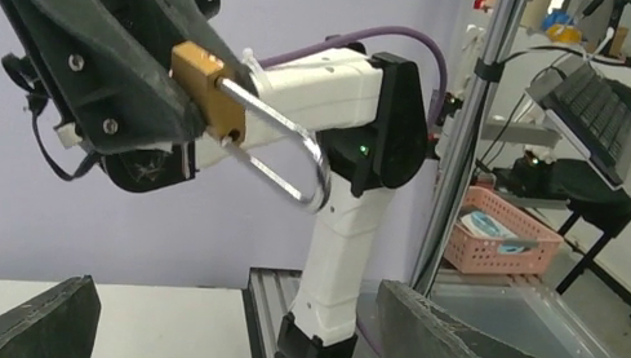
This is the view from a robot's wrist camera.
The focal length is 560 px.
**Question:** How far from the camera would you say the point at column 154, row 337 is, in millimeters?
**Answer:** 770 mm

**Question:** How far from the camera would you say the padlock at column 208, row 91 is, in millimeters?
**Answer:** 175 mm

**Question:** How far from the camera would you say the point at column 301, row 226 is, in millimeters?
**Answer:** 943 mm

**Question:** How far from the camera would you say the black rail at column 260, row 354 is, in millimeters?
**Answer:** 785 mm

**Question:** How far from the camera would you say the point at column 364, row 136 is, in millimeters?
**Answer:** 507 mm

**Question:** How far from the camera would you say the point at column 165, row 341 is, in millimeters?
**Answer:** 767 mm

